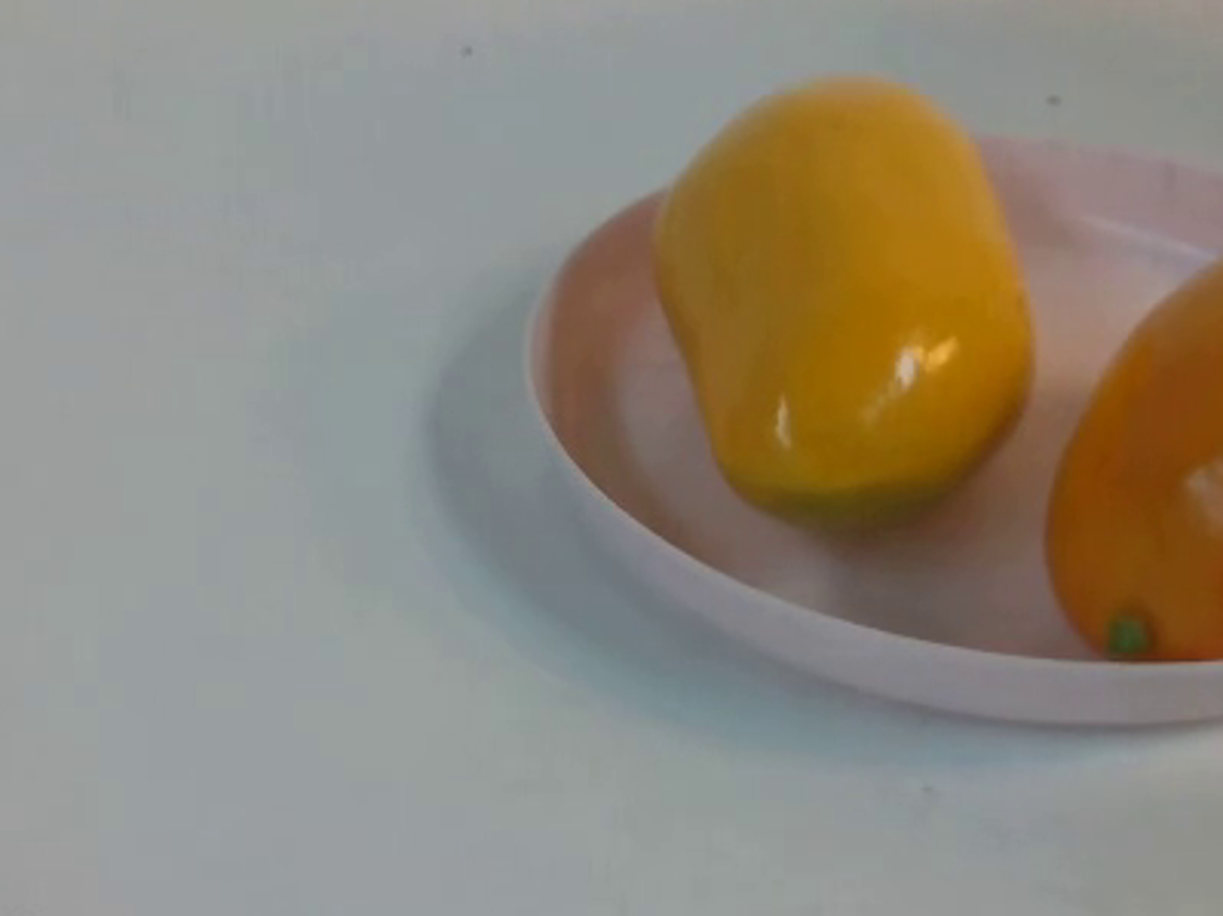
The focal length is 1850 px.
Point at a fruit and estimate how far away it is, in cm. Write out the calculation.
Position in the image: (832, 246)
Opposite edges: (684, 357), (1013, 248)
Size in the image = sqrt((1013 - 684)**2 + (357 - 248)**2) = 347 px
Real size ~ 5.6 cm
Distance from the camera = focal length * real size / size in the image = 1850 * 5.6 / 347 = 29.9 cm
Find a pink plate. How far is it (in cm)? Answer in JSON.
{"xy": [933, 614], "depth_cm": 32.2}
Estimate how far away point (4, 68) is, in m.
0.510
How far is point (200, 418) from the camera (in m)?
0.382
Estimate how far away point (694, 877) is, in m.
0.285
